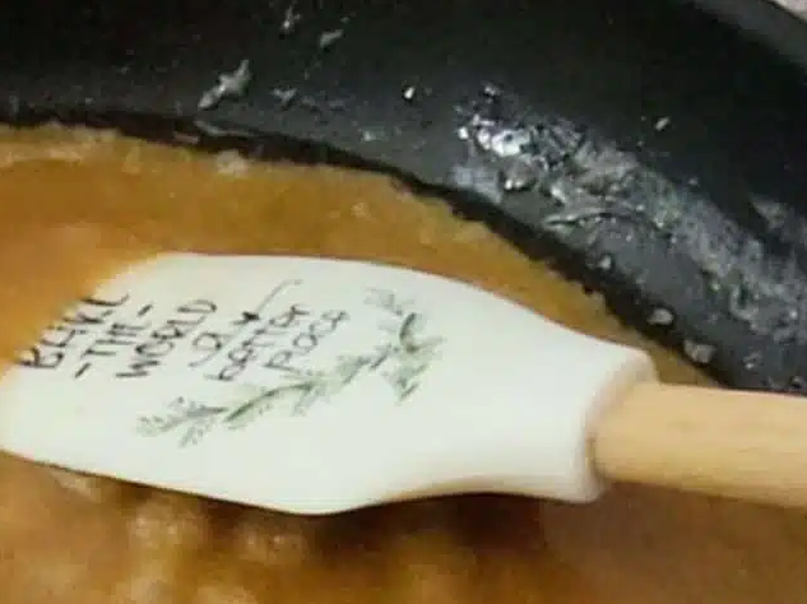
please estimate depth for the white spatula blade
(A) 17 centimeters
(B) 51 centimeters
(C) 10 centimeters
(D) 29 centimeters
B

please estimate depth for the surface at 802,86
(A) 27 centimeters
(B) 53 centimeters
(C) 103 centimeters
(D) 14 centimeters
B

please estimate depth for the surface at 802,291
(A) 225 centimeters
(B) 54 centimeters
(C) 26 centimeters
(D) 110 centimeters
B

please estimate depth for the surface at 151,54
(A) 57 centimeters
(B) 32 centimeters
A

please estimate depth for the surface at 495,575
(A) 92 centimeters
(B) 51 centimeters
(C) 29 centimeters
B

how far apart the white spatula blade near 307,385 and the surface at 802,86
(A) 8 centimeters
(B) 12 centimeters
A

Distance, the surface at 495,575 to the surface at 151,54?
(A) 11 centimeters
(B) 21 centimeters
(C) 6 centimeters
A

